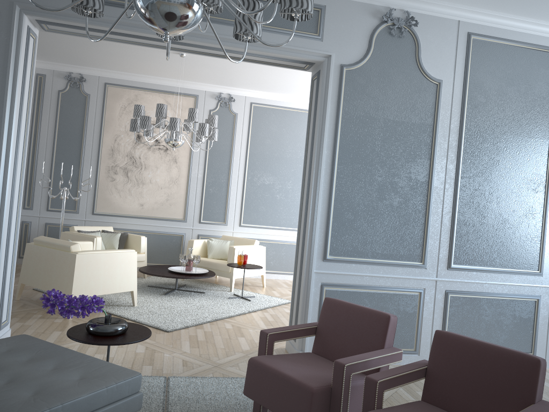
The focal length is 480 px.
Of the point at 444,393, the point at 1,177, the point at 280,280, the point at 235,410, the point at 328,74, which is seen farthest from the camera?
the point at 280,280

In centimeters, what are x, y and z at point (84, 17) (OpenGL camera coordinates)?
(-125, 118, -313)

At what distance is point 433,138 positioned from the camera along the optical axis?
3623mm

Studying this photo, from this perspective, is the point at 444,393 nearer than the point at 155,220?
Yes

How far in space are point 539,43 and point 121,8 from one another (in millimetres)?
3207

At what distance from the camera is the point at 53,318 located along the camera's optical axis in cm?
396

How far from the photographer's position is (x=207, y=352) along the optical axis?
3460 millimetres

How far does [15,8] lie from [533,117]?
3838 mm

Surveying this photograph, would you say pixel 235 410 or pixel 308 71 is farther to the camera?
pixel 308 71

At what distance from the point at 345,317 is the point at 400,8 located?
2371mm

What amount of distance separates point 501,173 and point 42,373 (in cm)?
341

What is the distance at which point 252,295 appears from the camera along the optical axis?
5681 millimetres

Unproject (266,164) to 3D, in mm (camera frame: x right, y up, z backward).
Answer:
(-116, 487, -7072)

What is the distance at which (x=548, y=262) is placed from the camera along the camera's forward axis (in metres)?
3.84

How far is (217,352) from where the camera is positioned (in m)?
3.48

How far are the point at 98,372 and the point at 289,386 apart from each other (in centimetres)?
82

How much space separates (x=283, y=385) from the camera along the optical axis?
2138 millimetres

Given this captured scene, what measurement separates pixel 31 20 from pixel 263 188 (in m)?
4.30

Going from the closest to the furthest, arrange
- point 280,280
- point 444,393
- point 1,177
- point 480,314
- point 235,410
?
1. point 444,393
2. point 235,410
3. point 1,177
4. point 480,314
5. point 280,280

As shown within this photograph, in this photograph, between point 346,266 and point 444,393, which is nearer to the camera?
point 444,393

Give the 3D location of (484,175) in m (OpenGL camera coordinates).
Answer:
(1.64, 0.18, -3.72)

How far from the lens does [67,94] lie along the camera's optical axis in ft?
21.4

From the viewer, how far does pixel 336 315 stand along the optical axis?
2.58 metres
